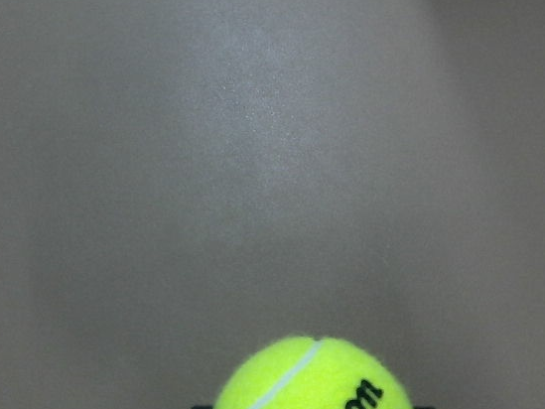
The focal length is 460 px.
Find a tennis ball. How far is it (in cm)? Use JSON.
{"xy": [303, 375], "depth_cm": 13.0}
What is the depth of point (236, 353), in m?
0.183
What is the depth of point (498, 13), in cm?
23.9
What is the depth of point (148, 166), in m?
0.208
